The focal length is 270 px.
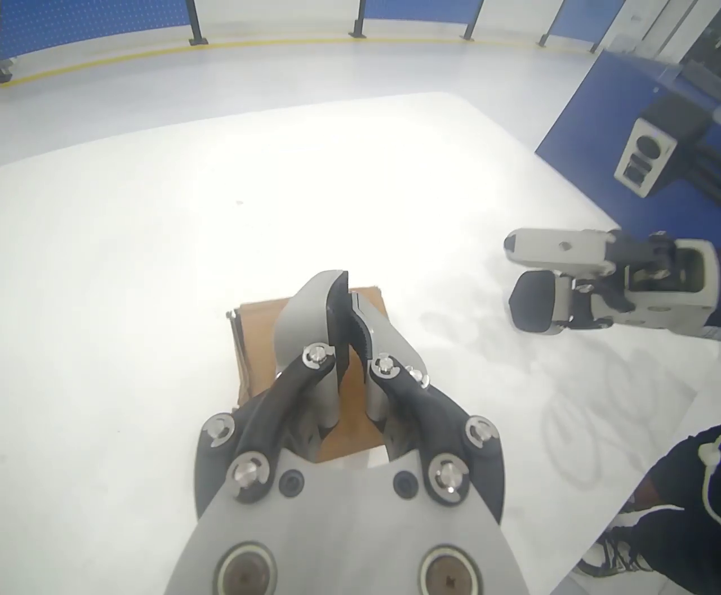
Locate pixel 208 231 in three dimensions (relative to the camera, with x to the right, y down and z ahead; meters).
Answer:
(-0.145, -0.068, 0.273)

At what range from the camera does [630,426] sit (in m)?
0.22

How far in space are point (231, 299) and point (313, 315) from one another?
0.519ft

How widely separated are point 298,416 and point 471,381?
0.19 metres

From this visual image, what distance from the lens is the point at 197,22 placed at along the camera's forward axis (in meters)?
2.09

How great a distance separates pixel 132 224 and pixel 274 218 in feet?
0.47

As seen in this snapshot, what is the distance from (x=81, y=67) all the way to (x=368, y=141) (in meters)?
3.14

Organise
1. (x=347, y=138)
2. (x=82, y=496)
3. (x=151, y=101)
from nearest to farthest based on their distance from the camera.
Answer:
(x=82, y=496)
(x=347, y=138)
(x=151, y=101)

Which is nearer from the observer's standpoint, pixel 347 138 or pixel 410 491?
pixel 410 491

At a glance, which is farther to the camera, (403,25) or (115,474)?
(403,25)

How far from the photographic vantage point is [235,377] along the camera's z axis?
0.20 meters

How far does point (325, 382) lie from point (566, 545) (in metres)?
0.23

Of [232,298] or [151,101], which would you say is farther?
[151,101]

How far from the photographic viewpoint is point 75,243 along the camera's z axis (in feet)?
0.82

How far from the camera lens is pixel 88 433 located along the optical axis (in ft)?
0.57

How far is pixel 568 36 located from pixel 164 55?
462.5 cm

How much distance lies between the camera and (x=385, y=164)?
0.36 m

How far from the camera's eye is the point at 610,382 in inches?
9.41

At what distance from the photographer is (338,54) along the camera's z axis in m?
2.26

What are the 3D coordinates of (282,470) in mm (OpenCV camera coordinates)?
(-15, 39, 60)

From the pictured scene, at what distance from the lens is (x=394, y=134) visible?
1.329ft

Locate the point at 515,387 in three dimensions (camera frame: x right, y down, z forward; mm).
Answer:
(142, 78, 226)

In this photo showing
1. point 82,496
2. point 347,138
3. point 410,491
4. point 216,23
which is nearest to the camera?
point 410,491
